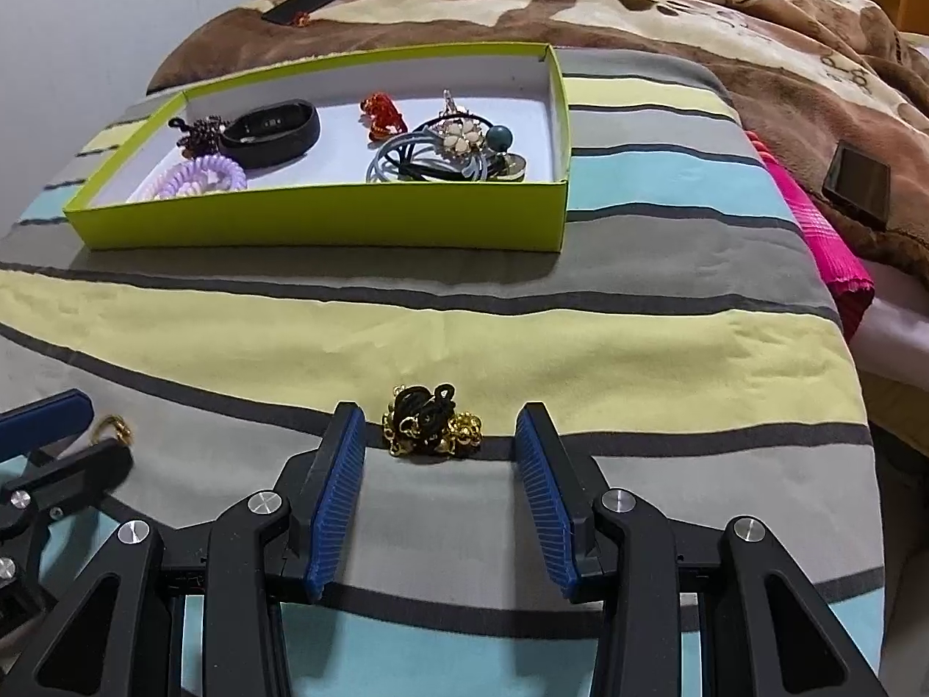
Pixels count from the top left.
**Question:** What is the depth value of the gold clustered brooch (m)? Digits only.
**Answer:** 0.120

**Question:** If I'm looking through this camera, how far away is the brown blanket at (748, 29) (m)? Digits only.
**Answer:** 0.521

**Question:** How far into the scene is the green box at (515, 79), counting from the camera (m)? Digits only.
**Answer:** 0.253

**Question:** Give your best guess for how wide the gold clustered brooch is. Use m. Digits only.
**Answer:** 0.018

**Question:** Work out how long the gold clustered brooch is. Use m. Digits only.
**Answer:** 0.029

